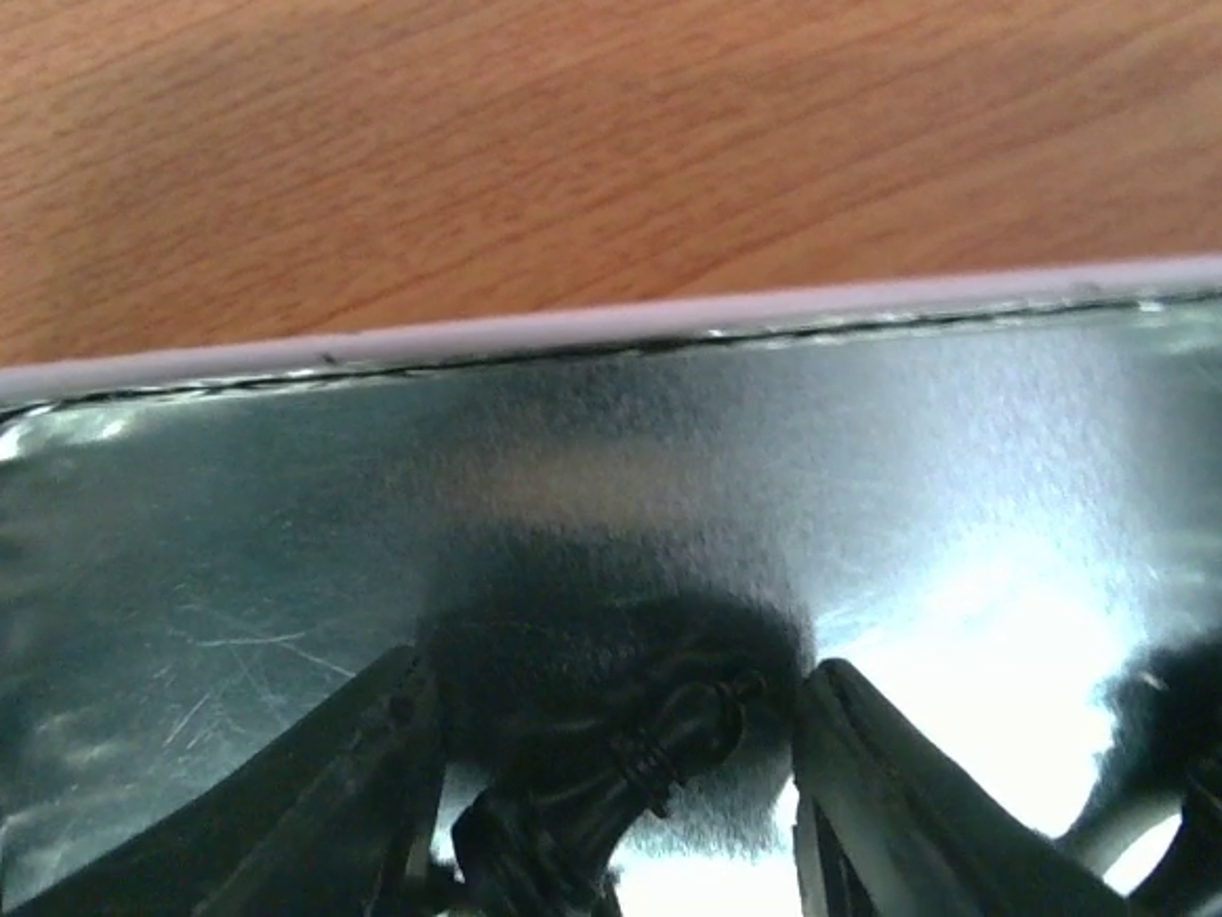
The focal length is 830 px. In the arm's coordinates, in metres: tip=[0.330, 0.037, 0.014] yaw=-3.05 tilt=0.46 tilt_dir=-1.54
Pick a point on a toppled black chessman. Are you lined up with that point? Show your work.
Toppled black chessman: at (617, 760)
Spot straight below the gripper: (627, 676)
Offset right in the image ≈ -0.002 m
Offset up in the image ≈ -0.010 m
Image right, in the arm's axes = (cos(yaw), sin(yaw)) = (cos(-3.05), sin(-3.05)) = (-0.996, -0.091)
Image up, in the arm's axes = (-sin(yaw), cos(yaw)) = (0.091, -0.996)
Move = offset right × image right + offset up × image up = -0.002 × (-0.996, -0.091) + (-0.010) × (0.091, -0.996) = (0.001, 0.010) m
New position = tip + move = (0.330, 0.037) + (0.001, 0.010) = (0.331, 0.047) m
Distance to move = √(0.001² + 0.010²) = 0.010 m
Lined up (within 0.02 m)? 0.010 < 0.02, so yes
